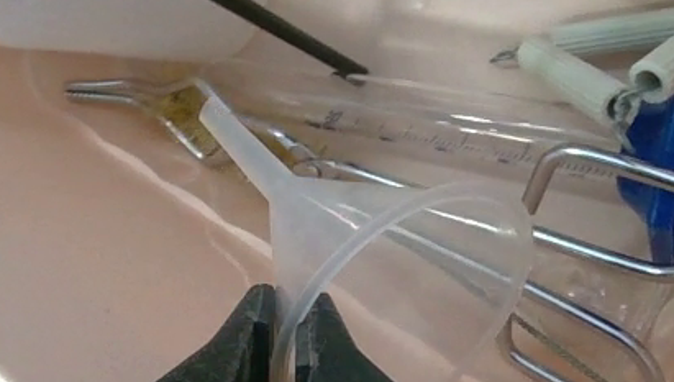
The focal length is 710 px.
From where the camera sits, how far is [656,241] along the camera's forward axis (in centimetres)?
17.8

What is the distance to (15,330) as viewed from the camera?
158 mm

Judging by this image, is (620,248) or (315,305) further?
(620,248)

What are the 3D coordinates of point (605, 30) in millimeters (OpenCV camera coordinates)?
(76, -45, 205)

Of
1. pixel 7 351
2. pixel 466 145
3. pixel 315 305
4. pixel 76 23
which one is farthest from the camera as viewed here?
pixel 466 145

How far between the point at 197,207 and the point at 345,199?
109 mm

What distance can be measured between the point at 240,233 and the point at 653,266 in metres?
0.125

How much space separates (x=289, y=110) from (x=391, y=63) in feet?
0.135

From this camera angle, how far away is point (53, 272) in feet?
0.600

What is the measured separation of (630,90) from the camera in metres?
0.163

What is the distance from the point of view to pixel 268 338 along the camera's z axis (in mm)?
119

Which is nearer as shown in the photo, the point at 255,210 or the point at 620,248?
the point at 620,248

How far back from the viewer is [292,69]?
26.7 cm

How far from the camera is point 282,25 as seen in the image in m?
0.207

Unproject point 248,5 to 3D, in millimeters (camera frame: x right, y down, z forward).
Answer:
(-24, -49, 191)

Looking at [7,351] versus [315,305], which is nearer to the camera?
[315,305]

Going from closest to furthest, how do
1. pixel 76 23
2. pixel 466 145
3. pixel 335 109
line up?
pixel 76 23
pixel 466 145
pixel 335 109

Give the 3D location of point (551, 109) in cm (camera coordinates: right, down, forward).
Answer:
(6.5, -2.5, 21.8)

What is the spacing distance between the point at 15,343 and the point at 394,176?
132 mm

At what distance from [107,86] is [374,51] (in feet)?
0.356

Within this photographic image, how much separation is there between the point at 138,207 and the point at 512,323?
125mm

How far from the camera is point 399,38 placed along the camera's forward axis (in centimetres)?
24.6

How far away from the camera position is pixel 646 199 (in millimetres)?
175
